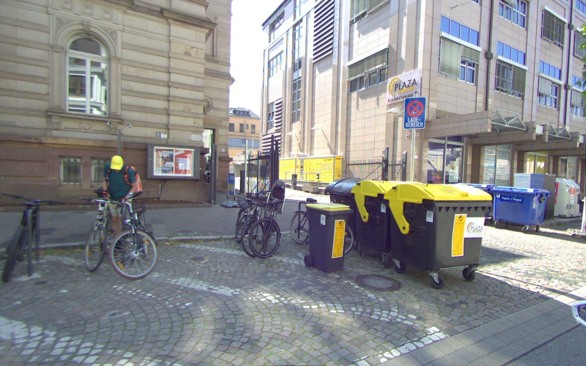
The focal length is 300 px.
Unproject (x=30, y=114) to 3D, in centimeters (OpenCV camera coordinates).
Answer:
(-804, -207, 914)

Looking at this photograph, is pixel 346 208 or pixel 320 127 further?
pixel 320 127

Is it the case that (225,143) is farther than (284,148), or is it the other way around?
(284,148)

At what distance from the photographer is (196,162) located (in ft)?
36.5

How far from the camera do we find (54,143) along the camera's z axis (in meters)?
9.41

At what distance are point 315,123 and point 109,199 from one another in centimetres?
1881

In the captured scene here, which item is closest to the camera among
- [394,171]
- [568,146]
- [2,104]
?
[2,104]

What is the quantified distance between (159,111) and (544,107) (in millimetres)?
26197

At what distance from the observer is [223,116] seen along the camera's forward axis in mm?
17585

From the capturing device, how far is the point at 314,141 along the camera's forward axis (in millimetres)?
23749

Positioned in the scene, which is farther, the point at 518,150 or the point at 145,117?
the point at 518,150

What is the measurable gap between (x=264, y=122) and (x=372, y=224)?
91.6 feet

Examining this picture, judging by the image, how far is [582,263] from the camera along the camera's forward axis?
5704 mm

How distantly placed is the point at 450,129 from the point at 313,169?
9980mm

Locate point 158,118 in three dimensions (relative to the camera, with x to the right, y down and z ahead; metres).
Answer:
(-4.94, -2.32, 10.90)

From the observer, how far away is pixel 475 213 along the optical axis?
4527 millimetres

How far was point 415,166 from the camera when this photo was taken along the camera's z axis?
16.2 m

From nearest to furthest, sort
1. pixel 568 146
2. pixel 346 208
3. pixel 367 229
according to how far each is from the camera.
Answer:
pixel 346 208
pixel 367 229
pixel 568 146

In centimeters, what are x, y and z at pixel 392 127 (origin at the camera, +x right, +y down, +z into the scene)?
(546, -308, 1677)

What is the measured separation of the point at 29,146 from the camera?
9062mm

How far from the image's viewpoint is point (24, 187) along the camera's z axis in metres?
8.98

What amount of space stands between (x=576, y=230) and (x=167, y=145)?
43.8 ft

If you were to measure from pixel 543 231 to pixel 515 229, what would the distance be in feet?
2.12
